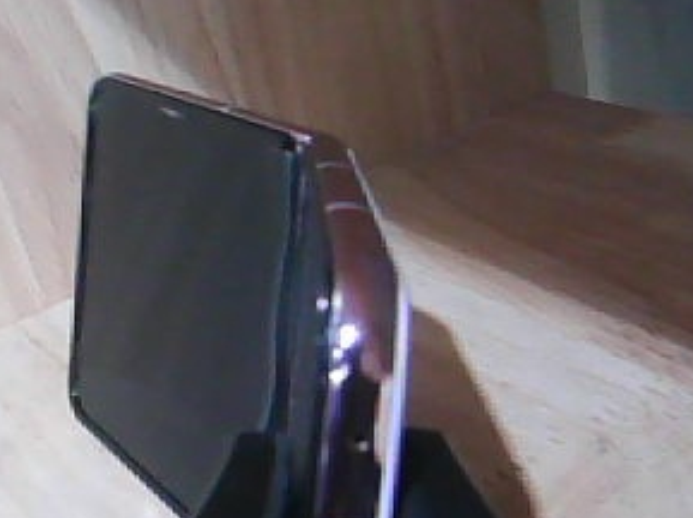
- Find the depth of the point at (413, 17). Reply in plain English.
- Its depth is about 35.9cm.
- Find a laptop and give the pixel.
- I can't answer that: there isn't a laptop in the photo.
- Estimate how far the point at (135, 442) lies from the phone at pixel (197, 288) in the physical scene. Reply in plain English.
- The distance is about 4.6cm.
